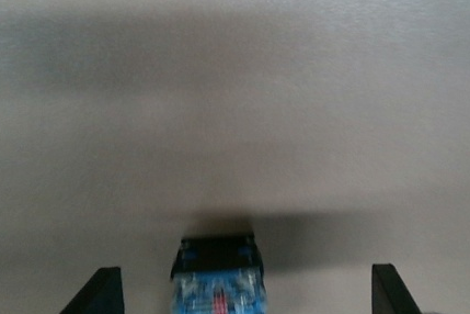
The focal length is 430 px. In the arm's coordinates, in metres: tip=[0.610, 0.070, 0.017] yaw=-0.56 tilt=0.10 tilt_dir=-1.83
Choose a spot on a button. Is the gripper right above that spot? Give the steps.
Button: pixel (219, 307)
Going straight down, the gripper lands at: (247, 272)
Error right in the picture ≈ -0.010 m
Error up in the picture ≈ -0.004 m
Picture right, in the arm's axes = (cos(yaw), sin(yaw)) = (cos(-0.56), sin(-0.56)) = (0.847, -0.531)
Picture up, in the arm's axes = (-sin(yaw), cos(yaw)) = (0.531, 0.847)
Move = error right × picture right + error up × picture up = -0.010 × (0.847, -0.531) + (-0.004) × (0.531, 0.847) = (-0.011, 0.002) m
Target = tip + move = (0.610, 0.070) + (-0.011, 0.002) = (0.599, 0.072) m
Distance to move = √((-0.011)² + 0.002²) = 0.011 m
Lined up (within 0.02 m)? 0.011 < 0.02, so yes
